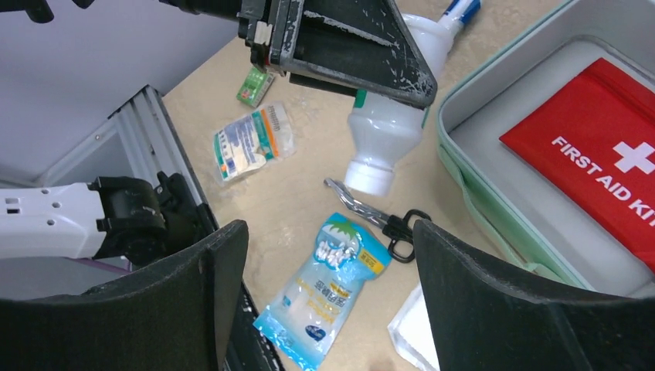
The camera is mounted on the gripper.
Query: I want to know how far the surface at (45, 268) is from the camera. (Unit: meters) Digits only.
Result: 0.536
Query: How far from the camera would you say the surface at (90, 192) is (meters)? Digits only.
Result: 0.337
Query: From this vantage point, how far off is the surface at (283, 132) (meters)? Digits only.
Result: 0.475
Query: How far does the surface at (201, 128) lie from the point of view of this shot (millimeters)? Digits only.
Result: 530
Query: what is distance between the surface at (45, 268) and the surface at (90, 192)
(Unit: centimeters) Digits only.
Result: 32.2
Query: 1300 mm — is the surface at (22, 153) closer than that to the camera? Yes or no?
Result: yes
